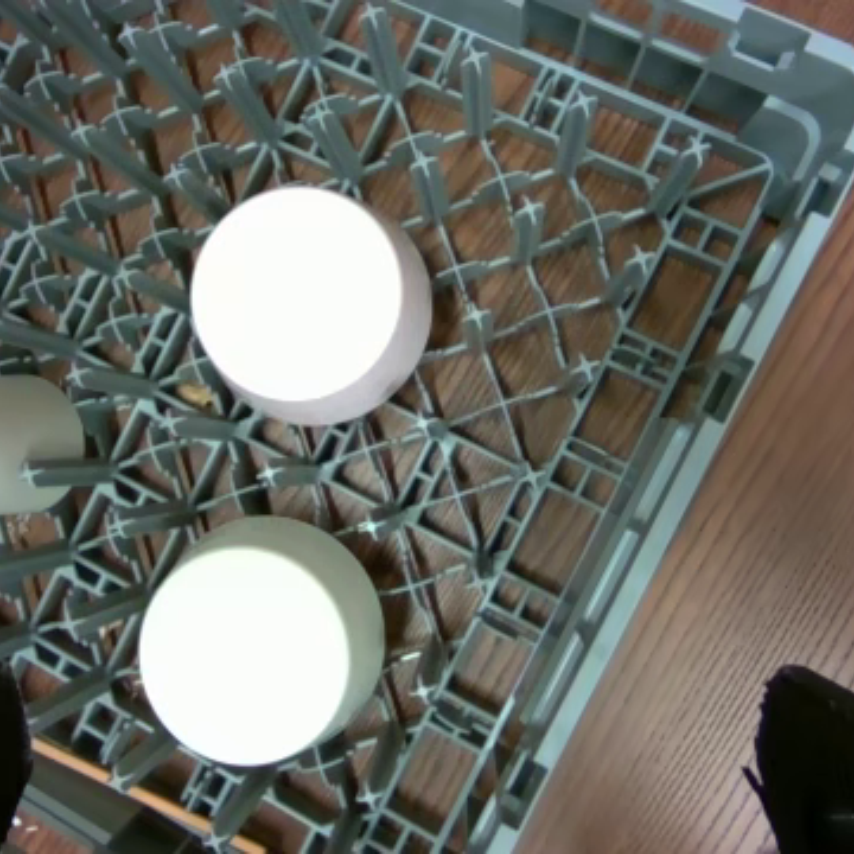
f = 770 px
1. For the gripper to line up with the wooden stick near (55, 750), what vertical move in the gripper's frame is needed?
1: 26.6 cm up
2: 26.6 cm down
2
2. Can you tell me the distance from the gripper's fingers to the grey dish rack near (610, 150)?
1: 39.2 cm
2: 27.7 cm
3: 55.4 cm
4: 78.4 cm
1
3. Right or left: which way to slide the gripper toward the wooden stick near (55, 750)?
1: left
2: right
1
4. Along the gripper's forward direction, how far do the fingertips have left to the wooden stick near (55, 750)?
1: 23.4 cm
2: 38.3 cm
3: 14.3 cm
1
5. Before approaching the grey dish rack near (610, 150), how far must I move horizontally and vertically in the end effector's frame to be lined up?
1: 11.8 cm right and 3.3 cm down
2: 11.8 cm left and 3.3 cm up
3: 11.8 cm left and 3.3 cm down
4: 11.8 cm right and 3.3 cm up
4
